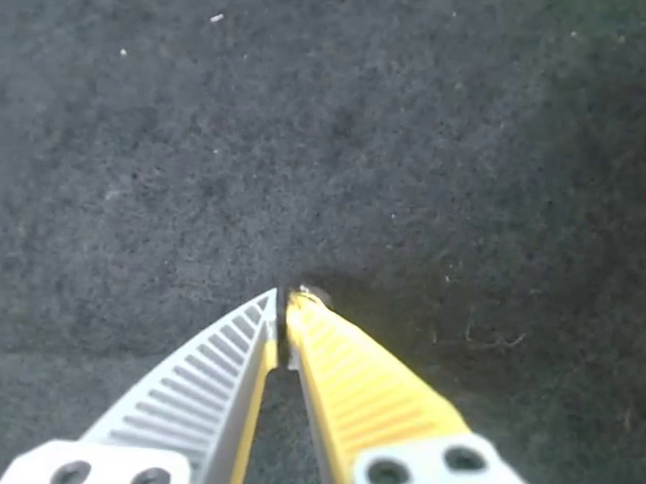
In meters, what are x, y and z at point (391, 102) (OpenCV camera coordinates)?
(0.017, -0.034, 0.118)

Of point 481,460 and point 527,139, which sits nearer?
point 481,460

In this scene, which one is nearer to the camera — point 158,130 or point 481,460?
point 481,460

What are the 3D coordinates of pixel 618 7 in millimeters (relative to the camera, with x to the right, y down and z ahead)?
(69, -55, 113)

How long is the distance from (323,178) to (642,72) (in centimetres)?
8.0

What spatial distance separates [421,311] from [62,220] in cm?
9.8

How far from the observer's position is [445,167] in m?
0.12

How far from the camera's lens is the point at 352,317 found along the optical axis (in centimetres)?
13.0

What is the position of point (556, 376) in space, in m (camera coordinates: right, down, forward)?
(0.062, 0.036, 0.132)

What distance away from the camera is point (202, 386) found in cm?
9.1

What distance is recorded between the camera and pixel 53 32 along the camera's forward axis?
11.7 centimetres

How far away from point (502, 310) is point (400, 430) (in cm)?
6.0

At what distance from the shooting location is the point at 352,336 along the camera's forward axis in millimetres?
106

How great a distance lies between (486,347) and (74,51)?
0.13 meters

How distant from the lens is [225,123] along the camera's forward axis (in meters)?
0.12

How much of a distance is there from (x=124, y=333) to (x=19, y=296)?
0.03 meters

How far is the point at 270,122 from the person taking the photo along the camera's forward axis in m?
0.12

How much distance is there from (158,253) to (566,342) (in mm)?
110

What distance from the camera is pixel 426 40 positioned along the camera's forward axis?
115 mm

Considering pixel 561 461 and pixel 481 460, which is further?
pixel 561 461

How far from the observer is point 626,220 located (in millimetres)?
124
